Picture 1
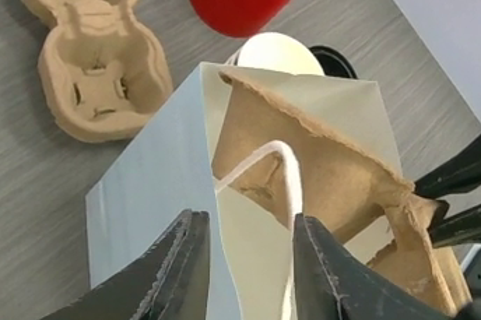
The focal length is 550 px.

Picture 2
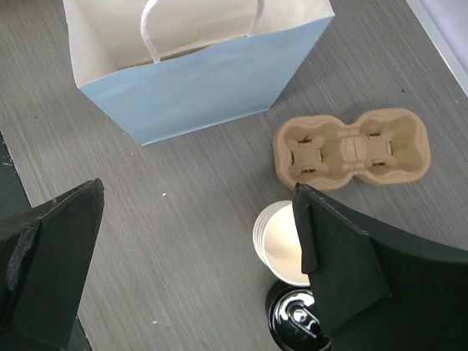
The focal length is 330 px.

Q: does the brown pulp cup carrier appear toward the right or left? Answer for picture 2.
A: Right
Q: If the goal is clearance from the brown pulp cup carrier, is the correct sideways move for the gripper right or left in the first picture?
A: Right
